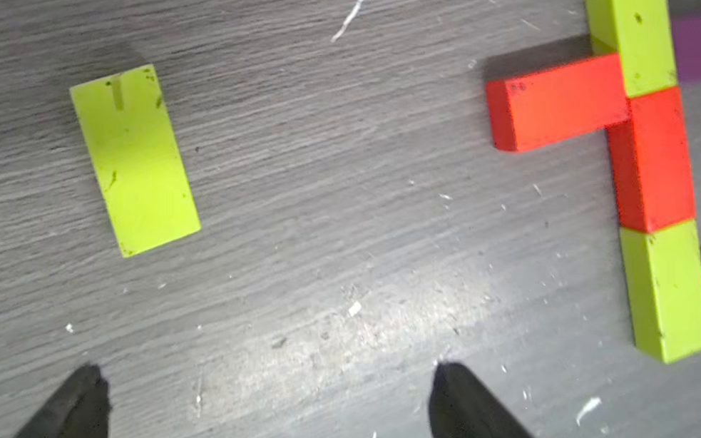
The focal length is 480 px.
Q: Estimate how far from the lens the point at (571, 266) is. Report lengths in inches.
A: It's 10.2 in away.
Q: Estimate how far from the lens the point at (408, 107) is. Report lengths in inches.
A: It's 8.3 in away.
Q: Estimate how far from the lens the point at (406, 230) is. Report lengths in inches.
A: It's 8.7 in away.
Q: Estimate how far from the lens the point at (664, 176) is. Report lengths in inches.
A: It's 9.7 in away.
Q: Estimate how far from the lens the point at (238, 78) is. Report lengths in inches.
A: It's 7.1 in away.
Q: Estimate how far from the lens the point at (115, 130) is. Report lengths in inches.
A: It's 6.1 in away.
